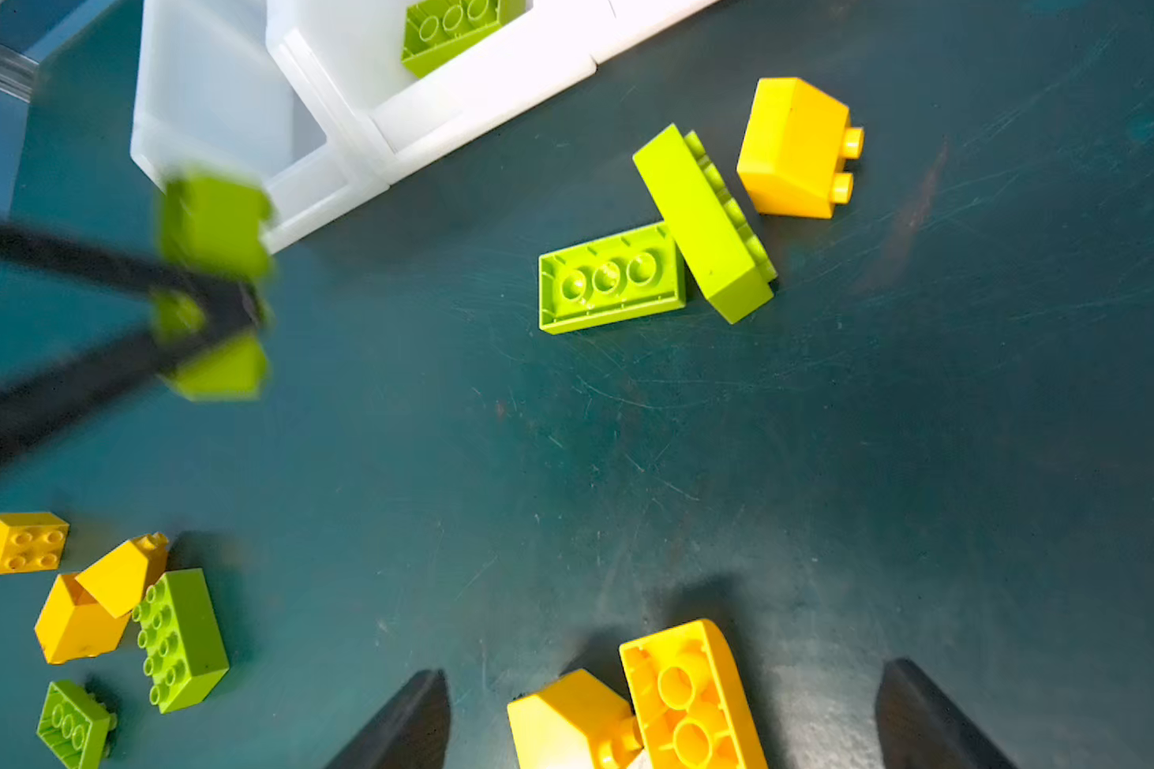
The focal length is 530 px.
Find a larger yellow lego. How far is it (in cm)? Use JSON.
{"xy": [699, 737], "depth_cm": 17.1}
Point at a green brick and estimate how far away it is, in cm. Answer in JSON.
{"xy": [178, 638], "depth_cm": 29.3}
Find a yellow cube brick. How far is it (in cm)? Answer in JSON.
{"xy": [26, 536], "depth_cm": 38.1}
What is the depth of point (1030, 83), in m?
0.177
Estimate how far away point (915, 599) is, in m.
0.168
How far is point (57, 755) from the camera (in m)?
0.338
